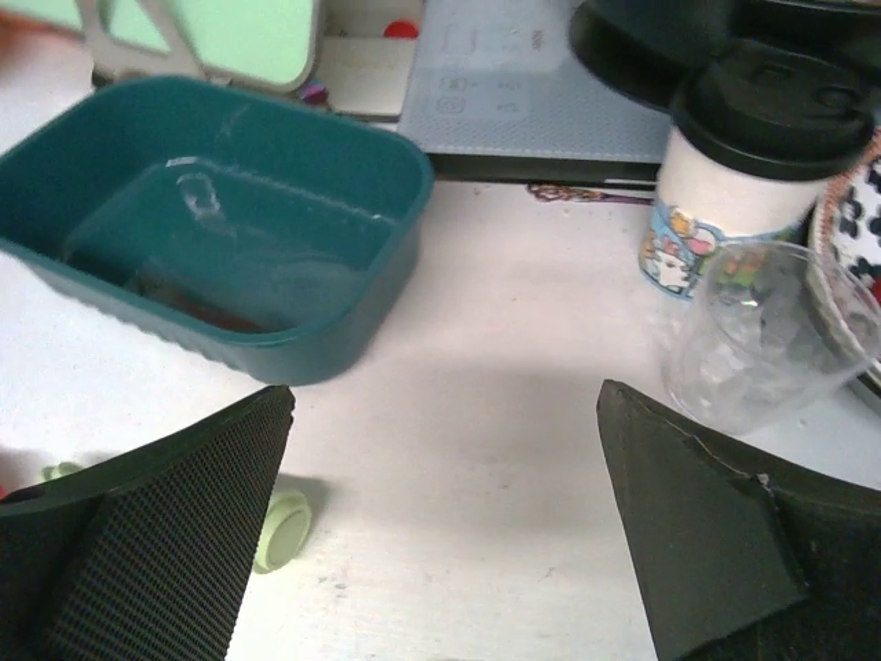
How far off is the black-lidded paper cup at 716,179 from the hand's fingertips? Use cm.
From the fingertips, the distance to the black-lidded paper cup at 716,179 comes to 19.2cm.

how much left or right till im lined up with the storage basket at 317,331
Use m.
Seen from the wrist camera, the storage basket at 317,331 is offset from the fingertips by 0.051m to the left.

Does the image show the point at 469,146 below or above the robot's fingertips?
In the image, the point at 469,146 is above the robot's fingertips.

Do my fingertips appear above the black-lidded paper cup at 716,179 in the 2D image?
No.

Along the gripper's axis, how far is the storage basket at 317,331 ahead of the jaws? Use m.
In the gripper's forward direction, the gap from the tips to the storage basket at 317,331 measures 0.073m.

